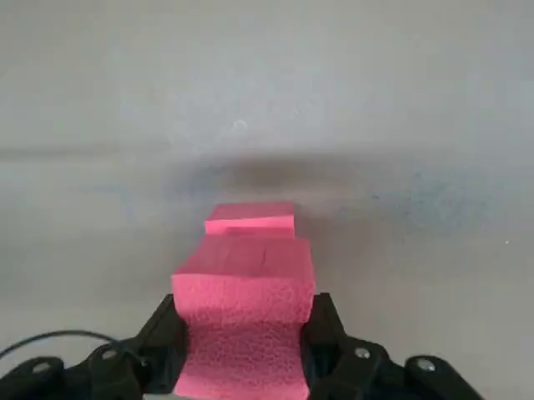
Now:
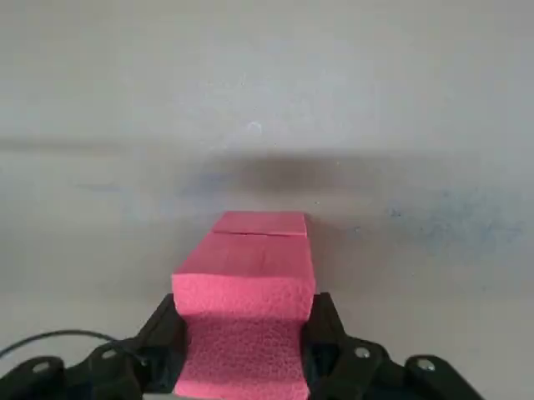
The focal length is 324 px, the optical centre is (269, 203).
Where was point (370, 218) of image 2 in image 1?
[353, 207]
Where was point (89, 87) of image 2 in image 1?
[82, 98]
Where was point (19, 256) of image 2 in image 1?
[22, 263]
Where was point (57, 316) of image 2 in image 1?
[62, 318]
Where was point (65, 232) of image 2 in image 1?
[66, 237]
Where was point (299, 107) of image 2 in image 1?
[282, 107]
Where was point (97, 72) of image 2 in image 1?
[89, 84]
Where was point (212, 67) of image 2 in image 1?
[198, 74]
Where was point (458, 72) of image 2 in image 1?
[424, 68]
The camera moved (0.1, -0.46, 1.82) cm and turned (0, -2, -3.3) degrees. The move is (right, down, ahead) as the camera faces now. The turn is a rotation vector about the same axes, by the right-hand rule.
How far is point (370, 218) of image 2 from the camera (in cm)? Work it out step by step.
Match in image 1: (353, 207)
Lens distortion: small
Without the rotation = (353, 207) rotated by (0, 2, 3.3) degrees = (365, 212)
Disparity in y = 212 - 218 = -6 px, too small to triangulate
Estimated depth ≈ 25.3 cm
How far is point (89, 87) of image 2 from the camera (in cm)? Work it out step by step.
Match in image 1: (82, 98)
Lens distortion: small
Without the rotation = (82, 98) rotated by (0, 2, 3.3) degrees = (103, 90)
Disparity in x = 103 - 89 = 14 px
Pixels from centre = 103 - 269 = -166 px
Depth = (focal length · move right - pixels from centre · move ahead) / disparity = (324 · 0.1 - (-166) · 1.82) / 14 = (32.4 - (-302.12)) / 14 = 334.52 / 14 = 23.9 cm
